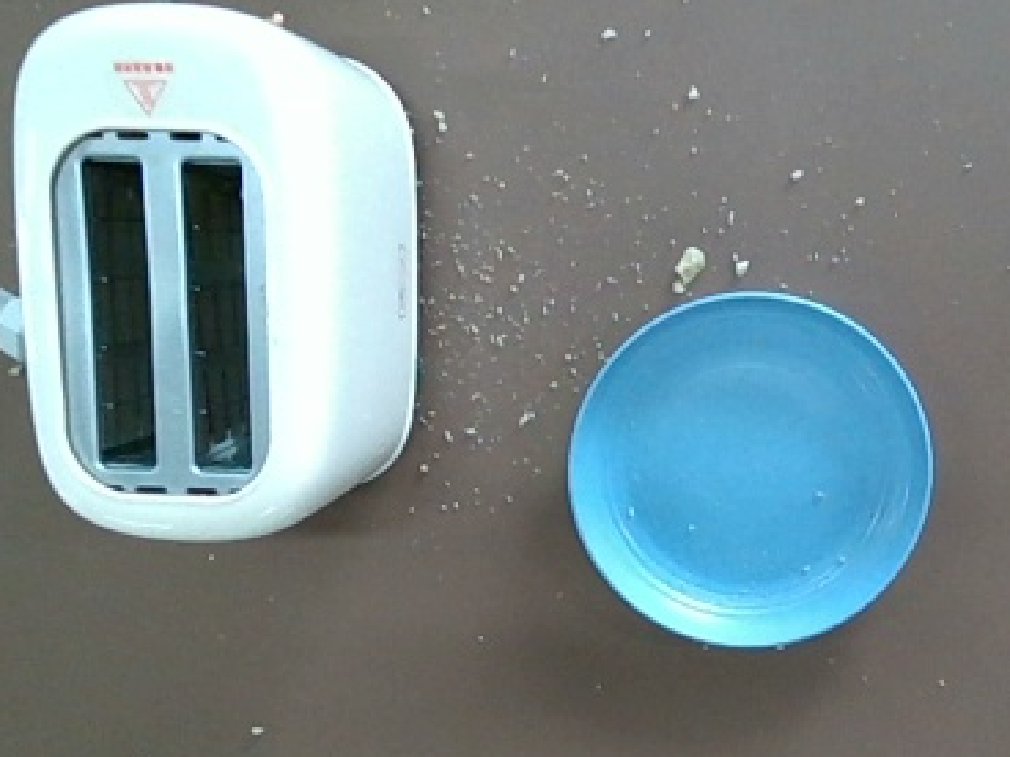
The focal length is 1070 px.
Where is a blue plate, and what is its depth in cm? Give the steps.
Pixel: (753, 467)
Edge pixels: (569, 470), (934, 470)
Size in pixels = 934 - 569 = 365 px
Real size ≈ 19.7 cm
Distance from the camera = focal length * real size / size in pixels = 1070 * 19.7 / 365 = 57.8 cm
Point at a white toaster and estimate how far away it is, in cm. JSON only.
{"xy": [218, 267], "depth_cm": 44.7}
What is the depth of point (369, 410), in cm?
50.1
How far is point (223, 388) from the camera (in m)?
0.460
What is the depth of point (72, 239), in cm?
42.9
